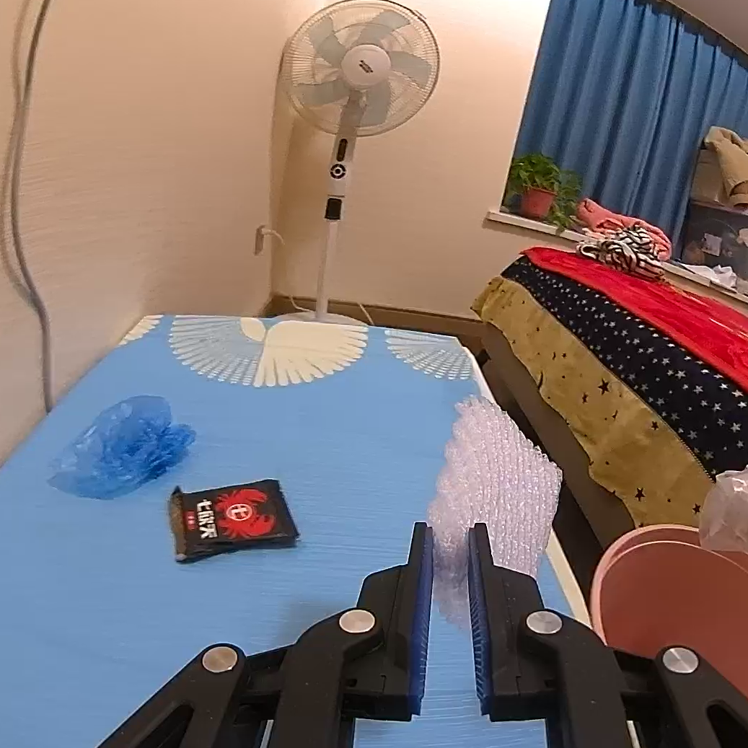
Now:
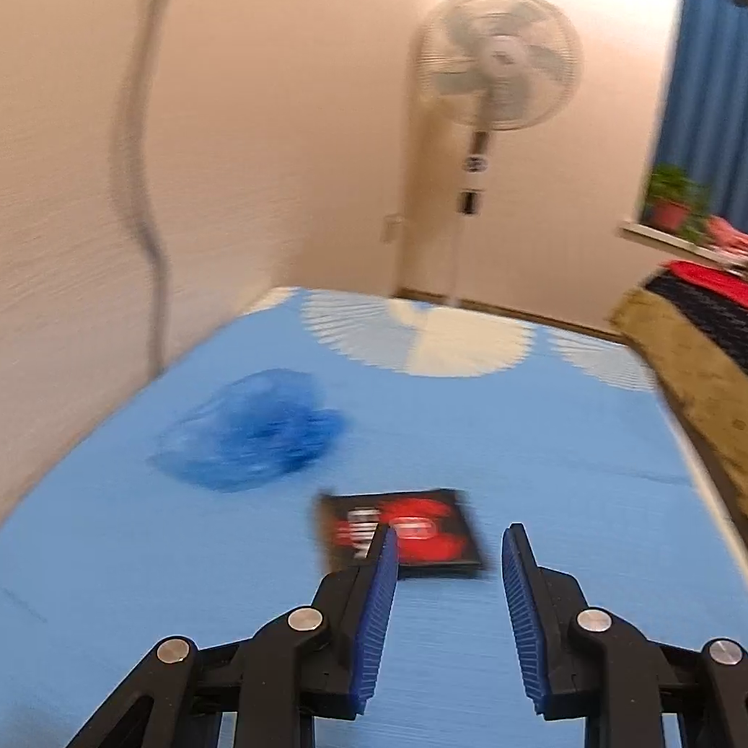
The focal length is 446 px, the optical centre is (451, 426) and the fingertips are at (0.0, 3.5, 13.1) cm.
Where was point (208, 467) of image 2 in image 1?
[91, 481]
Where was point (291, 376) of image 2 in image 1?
[150, 400]
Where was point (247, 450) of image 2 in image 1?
[119, 464]
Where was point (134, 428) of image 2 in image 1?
[35, 456]
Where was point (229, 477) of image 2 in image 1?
[106, 487]
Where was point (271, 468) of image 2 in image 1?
[137, 477]
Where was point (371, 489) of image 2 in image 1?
[213, 485]
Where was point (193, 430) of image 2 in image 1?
[79, 452]
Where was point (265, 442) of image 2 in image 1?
[132, 456]
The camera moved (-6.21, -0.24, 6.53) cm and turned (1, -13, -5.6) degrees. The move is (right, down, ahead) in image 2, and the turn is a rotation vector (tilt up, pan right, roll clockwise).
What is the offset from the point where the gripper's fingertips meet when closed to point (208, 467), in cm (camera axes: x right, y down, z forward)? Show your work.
Same point in image 1: (91, 481)
Lens distortion: too large to triangulate
Estimated depth ≈ 23.4 cm
Right of the camera ≈ -14.3 cm
Down from the camera ≈ 2.5 cm
From the fingertips = (right, down, depth) - fingertips = (-14.3, 2.5, 23.4) - (0.0, 3.5, 13.1) = (-14.3, -1.0, 10.3) cm
Between the fingers? no
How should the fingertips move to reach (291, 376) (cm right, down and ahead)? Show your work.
Same point in image 1: (150, 400)
Lens distortion: too large to triangulate
Estimated depth ≈ 29.3 cm
Right of the camera ≈ -11.1 cm
Down from the camera ≈ -3.4 cm
From the fingertips = (right, down, depth) - fingertips = (-11.1, -3.4, 29.3) - (0.0, 3.5, 13.1) = (-11.1, -6.9, 16.2) cm
Between the fingers? no
